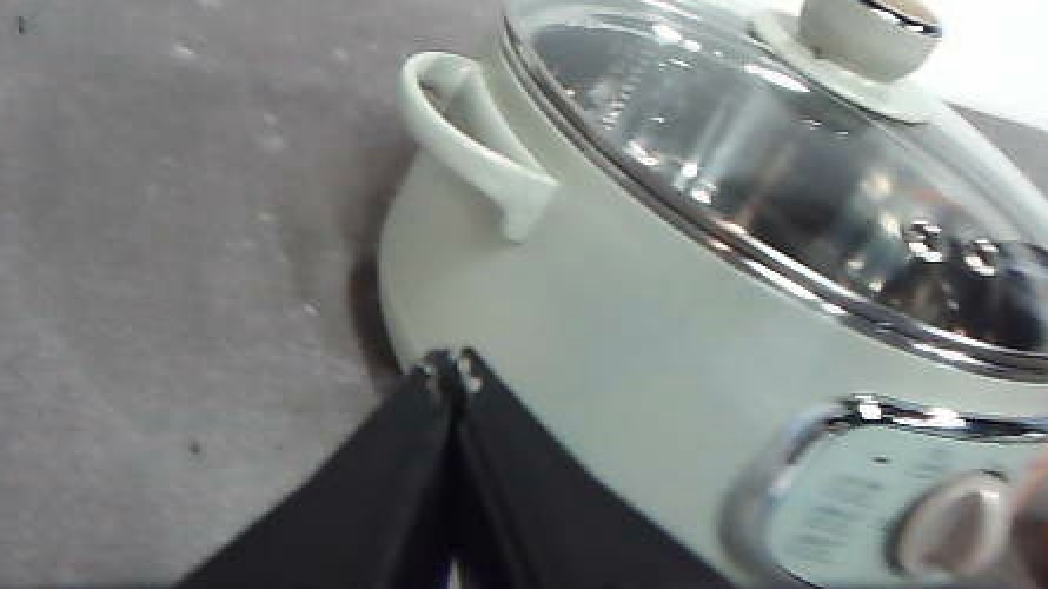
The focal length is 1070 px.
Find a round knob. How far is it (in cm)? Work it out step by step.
Pixel: (954, 533)
Endpoints: (902, 520), (1008, 525)
Size in the image = √((1008 - 902)² + (525 - 520)²) = 106 px
Actual size ≈ 3.3 cm
Distance = focal length × actual size / size in the image = 1070 × 3.3 / 106 = 33.3 cm
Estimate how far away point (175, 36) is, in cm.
55.4
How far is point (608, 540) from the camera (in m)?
0.09
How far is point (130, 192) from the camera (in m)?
0.43
